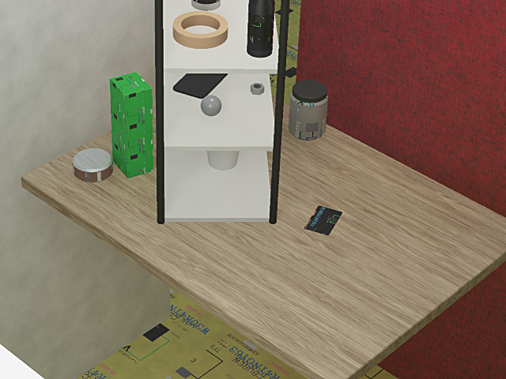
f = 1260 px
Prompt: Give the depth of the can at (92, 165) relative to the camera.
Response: Measured from the camera, the can at (92, 165) is 2.65 m away.

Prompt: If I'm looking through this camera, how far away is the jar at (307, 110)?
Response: The scene depth at the jar at (307, 110) is 2.76 m.

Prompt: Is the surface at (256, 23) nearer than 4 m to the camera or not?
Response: Yes.

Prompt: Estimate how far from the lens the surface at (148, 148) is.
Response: The scene depth at the surface at (148, 148) is 2.66 m.

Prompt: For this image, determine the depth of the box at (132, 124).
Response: The estimated depth of the box at (132, 124) from the camera is 2.60 m.

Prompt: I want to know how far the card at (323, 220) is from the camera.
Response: Seen from the camera, the card at (323, 220) lies at a depth of 2.58 m.

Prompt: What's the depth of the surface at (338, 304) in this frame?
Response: In this image, the depth of the surface at (338, 304) is roughly 2.38 m.

